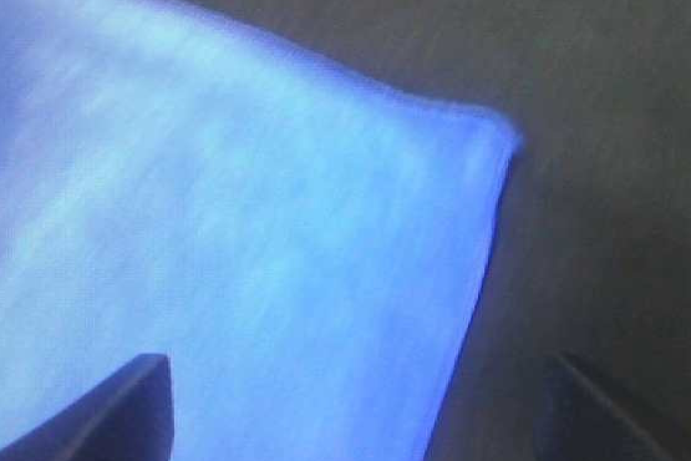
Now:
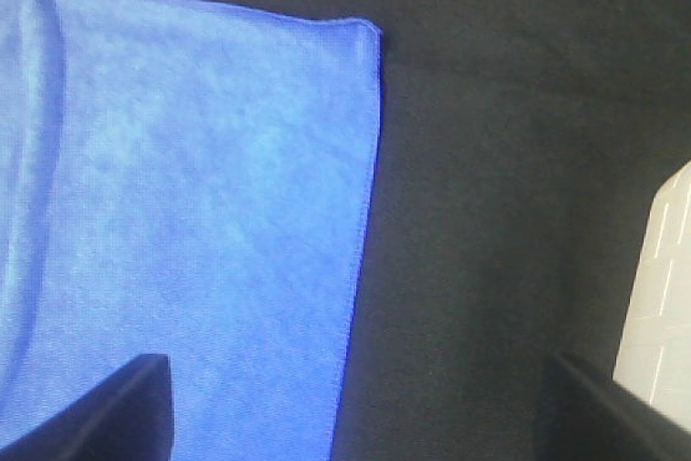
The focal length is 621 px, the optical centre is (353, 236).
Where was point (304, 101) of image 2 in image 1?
[356, 226]
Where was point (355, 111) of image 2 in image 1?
[441, 265]
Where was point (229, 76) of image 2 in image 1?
[240, 154]
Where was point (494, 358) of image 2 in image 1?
out of view
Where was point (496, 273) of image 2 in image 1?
out of view
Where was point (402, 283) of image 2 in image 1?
out of view
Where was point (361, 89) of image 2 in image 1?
[460, 228]
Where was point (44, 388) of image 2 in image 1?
out of view
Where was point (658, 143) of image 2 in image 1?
out of view
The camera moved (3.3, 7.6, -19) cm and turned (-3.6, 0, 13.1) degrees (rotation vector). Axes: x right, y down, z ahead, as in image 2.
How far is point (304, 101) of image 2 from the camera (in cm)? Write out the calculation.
Match in image 1: (356, 226)
Lens distortion: small
Without the rotation = (356, 226) rotated by (3.6, 0, -13.1) degrees = (349, 187)
Parallax in y = 187 - 101 = 86 px
Pixels from centre = 187 - 236 = -49 px
Depth = (focal length × move down - pixels from centre × move ahead) / parallax = (621 × 7.6 - (-49) × (-19)) / 86 = (4719.6 - 931) / 86 = 3788.6 / 86 = 44.1 cm
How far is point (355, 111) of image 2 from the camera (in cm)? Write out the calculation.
Match in image 1: (441, 265)
Lens distortion: small
Without the rotation = (441, 265) rotated by (3.6, 0, -13.1) degrees = (441, 206)
Parallax in y = 206 - 111 = 95 px
Pixels from centre = 206 - 236 = -30 px
Depth = (focal length × move down - pixels from centre × move ahead) / parallax = (621 × 7.6 - (-30) × (-19)) / 95 = (4719.6 - 570) / 95 = 4149.6 / 95 = 43.7 cm
